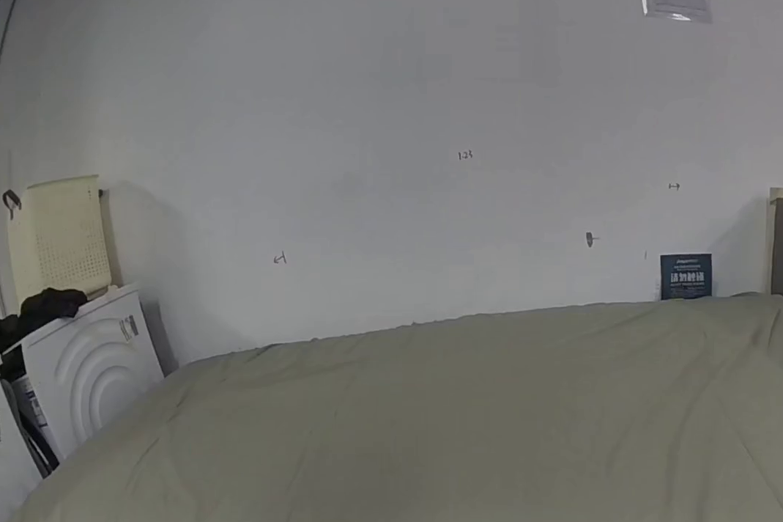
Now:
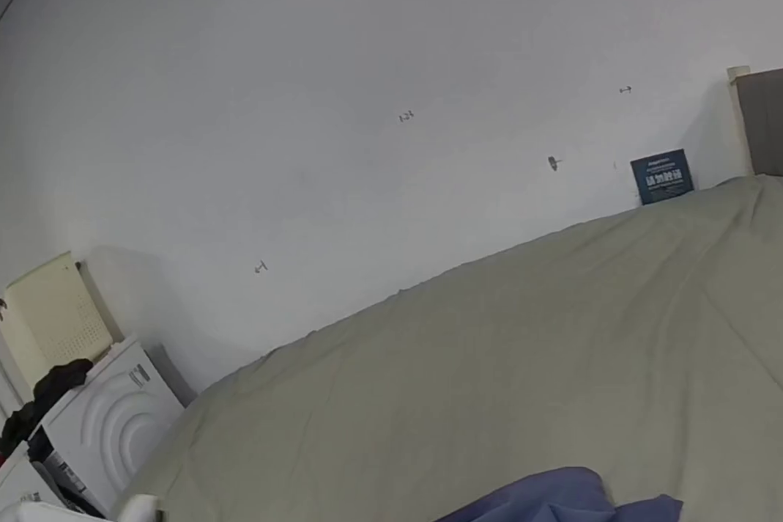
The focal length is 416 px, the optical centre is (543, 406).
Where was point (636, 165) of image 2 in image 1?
[665, 259]
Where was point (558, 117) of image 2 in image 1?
[605, 197]
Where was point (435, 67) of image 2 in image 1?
[505, 115]
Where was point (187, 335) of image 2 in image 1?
[187, 301]
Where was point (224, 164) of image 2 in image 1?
[275, 145]
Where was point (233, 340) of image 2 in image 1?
[231, 322]
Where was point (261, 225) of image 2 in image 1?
[293, 217]
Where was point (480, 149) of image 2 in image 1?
[525, 207]
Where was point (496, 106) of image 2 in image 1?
[551, 171]
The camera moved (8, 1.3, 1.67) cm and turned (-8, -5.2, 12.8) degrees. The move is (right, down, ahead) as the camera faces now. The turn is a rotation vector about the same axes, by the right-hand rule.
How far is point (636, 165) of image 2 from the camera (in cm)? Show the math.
Same point in image 1: (665, 259)
Lens distortion: too large to triangulate
Depth ≈ 110.3 cm
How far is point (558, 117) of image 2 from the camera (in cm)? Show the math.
Same point in image 1: (605, 197)
Lens distortion: too large to triangulate
Depth ≈ 101.1 cm
